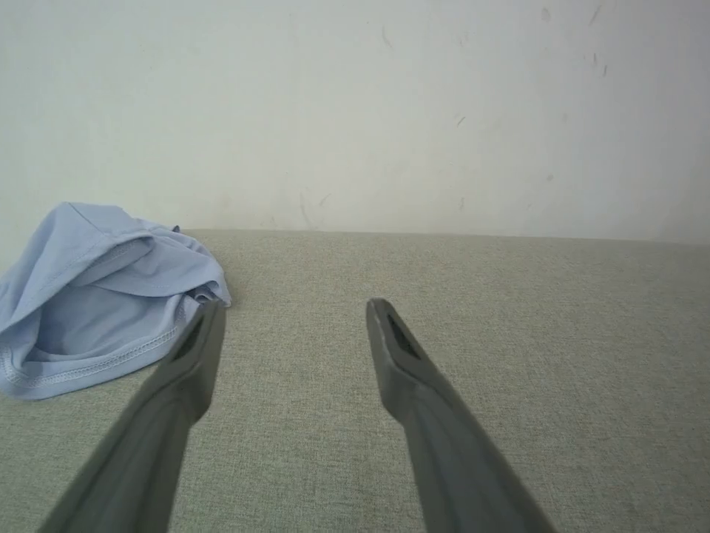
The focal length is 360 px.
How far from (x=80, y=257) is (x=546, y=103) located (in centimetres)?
60.4

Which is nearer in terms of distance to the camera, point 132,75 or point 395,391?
point 395,391

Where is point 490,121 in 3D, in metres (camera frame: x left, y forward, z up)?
(-0.197, 0.553, 0.213)

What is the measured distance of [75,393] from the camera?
0.25 meters

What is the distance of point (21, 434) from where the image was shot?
0.23 metres

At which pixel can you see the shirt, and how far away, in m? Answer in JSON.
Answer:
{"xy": [83, 325], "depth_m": 0.288}

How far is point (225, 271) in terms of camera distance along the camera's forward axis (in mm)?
391

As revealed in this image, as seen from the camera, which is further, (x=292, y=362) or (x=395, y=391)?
(x=292, y=362)

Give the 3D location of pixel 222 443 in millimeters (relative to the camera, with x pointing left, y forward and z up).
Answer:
(86, 229, -115)

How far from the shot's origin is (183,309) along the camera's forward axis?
305 mm

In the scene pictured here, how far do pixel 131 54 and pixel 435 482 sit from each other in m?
0.65

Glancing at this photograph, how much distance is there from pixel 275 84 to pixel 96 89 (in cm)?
28.8

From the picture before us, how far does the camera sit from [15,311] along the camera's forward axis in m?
0.26

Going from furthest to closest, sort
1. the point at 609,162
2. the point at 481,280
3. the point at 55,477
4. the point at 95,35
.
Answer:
the point at 609,162
the point at 95,35
the point at 481,280
the point at 55,477

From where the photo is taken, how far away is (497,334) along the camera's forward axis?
1.042 ft

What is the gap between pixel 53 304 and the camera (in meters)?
0.27

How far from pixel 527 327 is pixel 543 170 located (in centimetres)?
36.6

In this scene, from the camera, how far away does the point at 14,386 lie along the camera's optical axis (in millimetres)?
236
